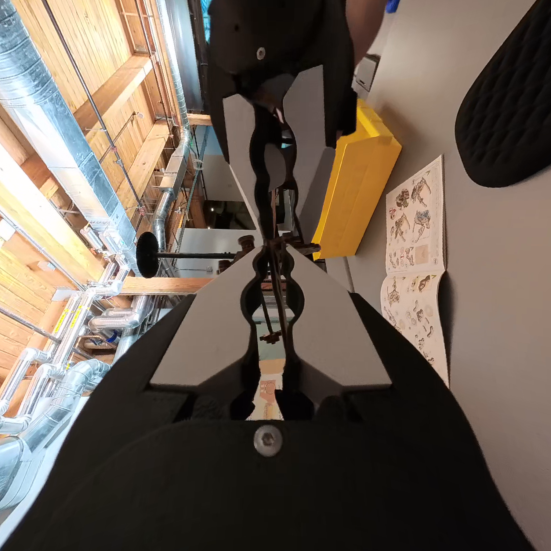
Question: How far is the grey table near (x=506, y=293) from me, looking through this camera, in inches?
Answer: 9.3 in

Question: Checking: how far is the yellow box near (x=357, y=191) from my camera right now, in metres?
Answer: 0.466 m

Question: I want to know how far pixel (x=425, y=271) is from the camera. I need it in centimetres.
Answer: 34.8 cm

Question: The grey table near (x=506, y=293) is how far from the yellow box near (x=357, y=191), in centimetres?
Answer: 29.7 cm

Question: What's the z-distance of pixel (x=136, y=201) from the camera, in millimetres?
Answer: 4201 mm

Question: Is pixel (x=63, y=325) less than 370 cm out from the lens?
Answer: yes

